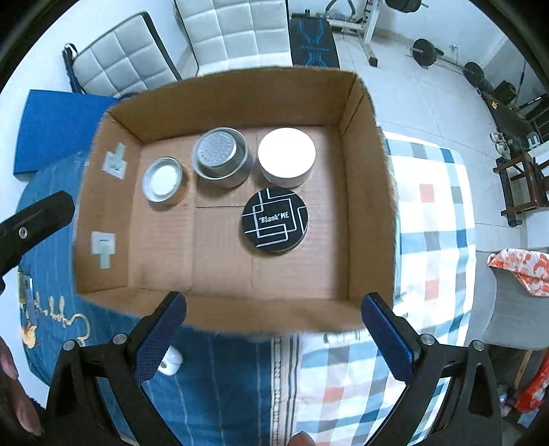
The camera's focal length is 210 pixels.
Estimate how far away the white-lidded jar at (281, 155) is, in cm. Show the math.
Real size: about 6.7 cm
Edge pixels: (258, 148), (313, 166)
Size in the image = sqrt((313 - 258)^2 + (166 - 148)^2) = 58 px
Depth = focal length * real size / size in the image = 210 * 6.7 / 58 = 24.3 cm
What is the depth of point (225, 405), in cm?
24.8
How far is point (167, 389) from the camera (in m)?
0.26
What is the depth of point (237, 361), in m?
0.26
